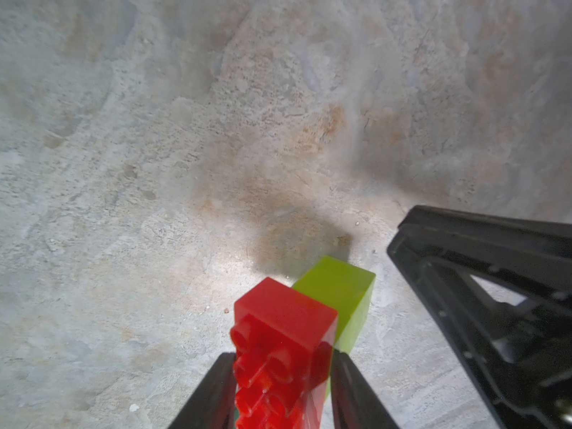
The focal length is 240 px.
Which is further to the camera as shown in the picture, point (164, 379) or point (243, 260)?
point (164, 379)

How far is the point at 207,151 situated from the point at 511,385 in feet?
0.472

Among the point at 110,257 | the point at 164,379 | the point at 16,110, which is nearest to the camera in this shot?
the point at 16,110

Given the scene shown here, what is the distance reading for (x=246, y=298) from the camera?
3.39 inches

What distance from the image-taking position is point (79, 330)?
148 mm

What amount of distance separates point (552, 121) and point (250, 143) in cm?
15.2

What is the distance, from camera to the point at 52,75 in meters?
0.101

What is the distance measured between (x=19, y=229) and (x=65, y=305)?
0.047 meters

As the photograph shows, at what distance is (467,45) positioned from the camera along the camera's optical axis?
10.8cm

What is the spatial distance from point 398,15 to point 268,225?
103mm

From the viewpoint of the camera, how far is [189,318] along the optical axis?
0.490ft

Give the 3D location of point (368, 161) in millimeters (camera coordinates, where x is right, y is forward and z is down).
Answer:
(41, 122, -25)

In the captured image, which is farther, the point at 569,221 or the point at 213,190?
the point at 569,221

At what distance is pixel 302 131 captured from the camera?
115mm

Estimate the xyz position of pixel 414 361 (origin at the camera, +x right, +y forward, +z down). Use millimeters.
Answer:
(100, 181, 107)

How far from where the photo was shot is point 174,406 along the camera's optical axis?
178 millimetres

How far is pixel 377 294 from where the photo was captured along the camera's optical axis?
0.154 m

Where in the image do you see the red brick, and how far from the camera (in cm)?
(286, 319), 7.8 cm
